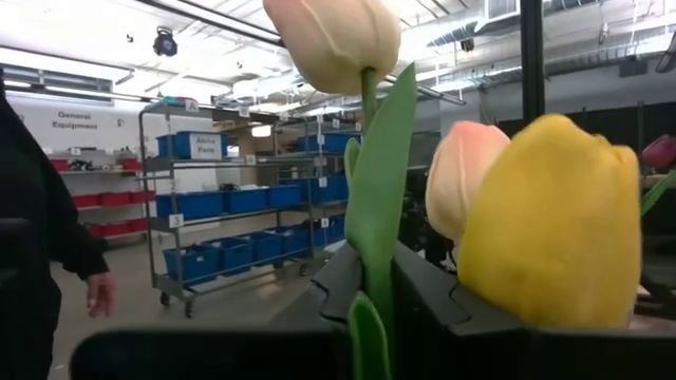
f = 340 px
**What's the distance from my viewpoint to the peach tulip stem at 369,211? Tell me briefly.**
9.2cm or so.

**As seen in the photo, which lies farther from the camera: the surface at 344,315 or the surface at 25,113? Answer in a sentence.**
It's the surface at 25,113.

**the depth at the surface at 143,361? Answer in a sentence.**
The depth is 3.5cm.

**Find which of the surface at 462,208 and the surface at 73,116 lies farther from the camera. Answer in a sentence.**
The surface at 73,116 is the more distant one.

